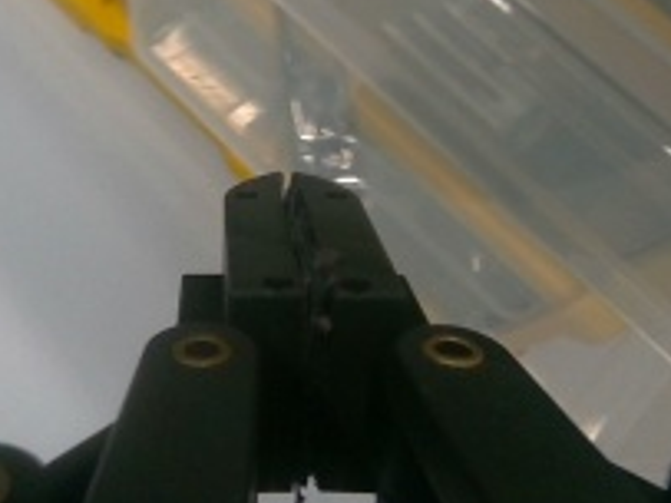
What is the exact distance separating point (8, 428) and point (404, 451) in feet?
0.905

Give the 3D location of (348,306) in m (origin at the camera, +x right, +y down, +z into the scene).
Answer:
(0.001, 0.006, 0.083)

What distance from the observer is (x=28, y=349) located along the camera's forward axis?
31.4cm

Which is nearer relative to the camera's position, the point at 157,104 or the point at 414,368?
the point at 414,368

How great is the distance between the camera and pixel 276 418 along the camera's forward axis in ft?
0.280

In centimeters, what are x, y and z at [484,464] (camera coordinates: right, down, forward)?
(1.2, 1.7, 6.3)

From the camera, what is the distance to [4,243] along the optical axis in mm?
325

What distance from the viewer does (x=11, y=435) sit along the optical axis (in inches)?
11.87

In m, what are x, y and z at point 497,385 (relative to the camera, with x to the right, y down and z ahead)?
(0.015, 0.013, 0.073)

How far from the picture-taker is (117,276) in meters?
0.335

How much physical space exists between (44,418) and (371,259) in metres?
0.263

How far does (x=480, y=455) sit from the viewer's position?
0.209 ft

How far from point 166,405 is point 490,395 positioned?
3.0cm

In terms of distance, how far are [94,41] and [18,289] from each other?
0.142m

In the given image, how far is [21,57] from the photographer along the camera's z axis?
35.6 centimetres

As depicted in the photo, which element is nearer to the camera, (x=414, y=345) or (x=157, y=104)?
(x=414, y=345)

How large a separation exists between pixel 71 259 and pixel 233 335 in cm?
27.9

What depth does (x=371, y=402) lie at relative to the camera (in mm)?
86

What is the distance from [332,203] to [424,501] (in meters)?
0.052

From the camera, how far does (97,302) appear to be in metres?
0.329
